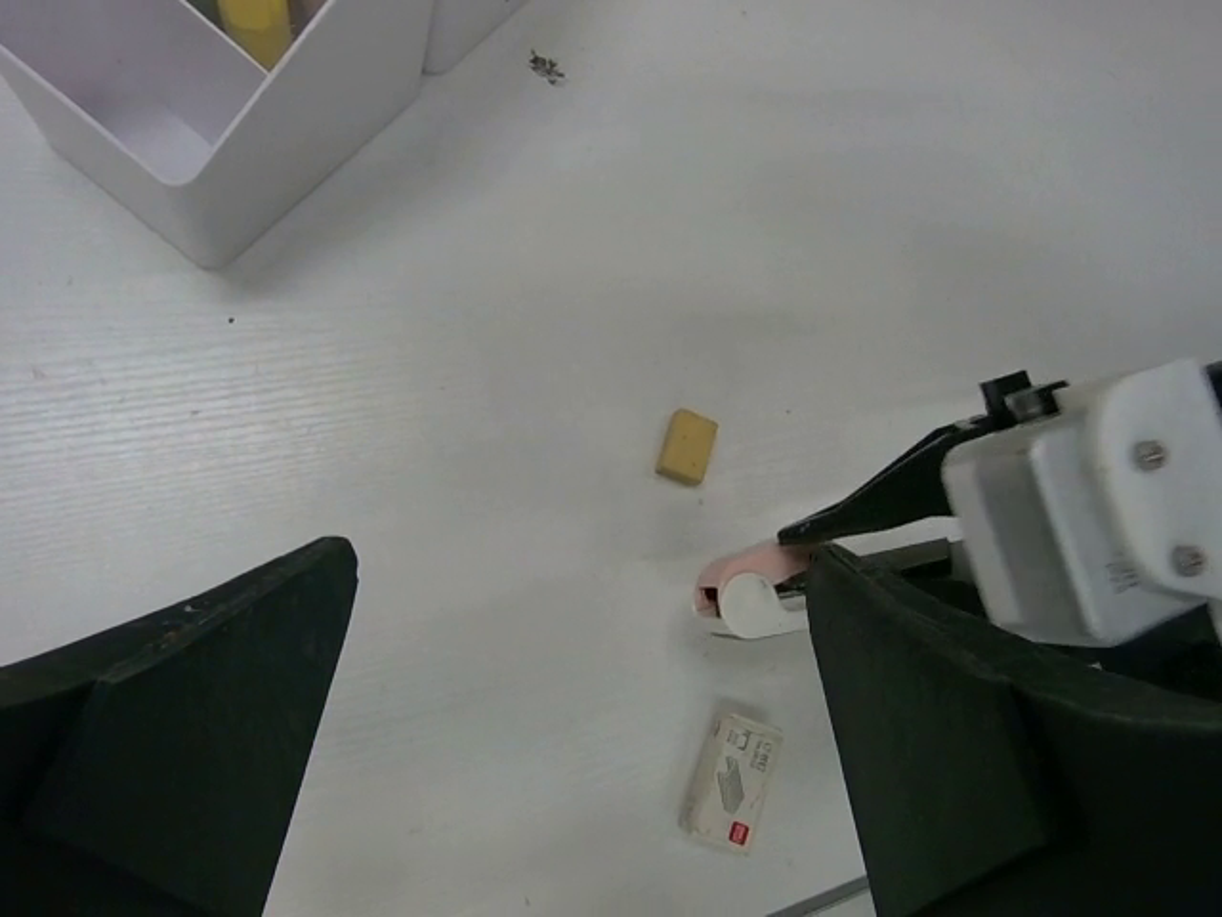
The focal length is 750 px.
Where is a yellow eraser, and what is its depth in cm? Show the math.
Pixel: (690, 434)
Edges: (677, 480), (697, 416)
Size in the image = √((697 - 677)² + (480 - 416)²) = 67 px
True size ≈ 3.3 cm
Distance = focal length · true size / size in the image = 750 · 3.3 / 67 = 36.9 cm
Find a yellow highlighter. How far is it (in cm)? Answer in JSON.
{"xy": [260, 39], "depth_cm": 27.1}
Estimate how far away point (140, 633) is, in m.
0.09
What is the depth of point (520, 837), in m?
0.32
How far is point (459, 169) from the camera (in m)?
0.37
